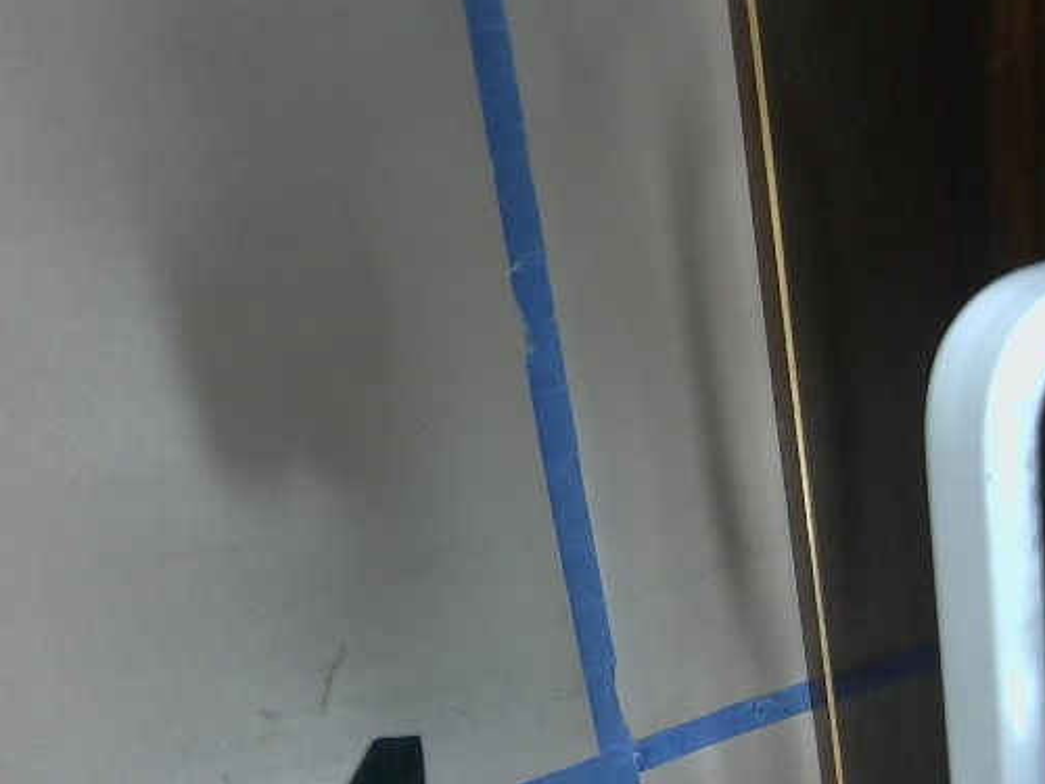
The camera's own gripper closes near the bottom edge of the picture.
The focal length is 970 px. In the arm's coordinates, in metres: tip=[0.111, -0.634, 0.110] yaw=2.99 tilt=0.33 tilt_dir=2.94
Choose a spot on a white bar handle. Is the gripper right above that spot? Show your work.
White bar handle: at (1002, 350)
Going straight down, the gripper lands at: (554, 567)
Offset right in the image ~ 0.021 m
Offset up in the image ~ 0.069 m
Image right, in the arm's axes = (cos(yaw), sin(yaw)) = (cos(2.99), sin(2.99)) = (-0.989, 0.151)
Image up, in the arm's axes = (-sin(yaw), cos(yaw)) = (-0.151, -0.989)
Move = offset right * image right + offset up * image up = 0.021 * (-0.989, 0.151) + 0.069 * (-0.151, -0.989) = (-0.031, -0.065) m
Target = tip + move = (0.111, -0.634) + (-0.031, -0.065) = (0.080, -0.699) m
Distance to move = sqrt((-0.031)**2 + (-0.065)**2) = 0.072 m
Lined up (within 0.02 m)? 0.072 >= 0.02, so no
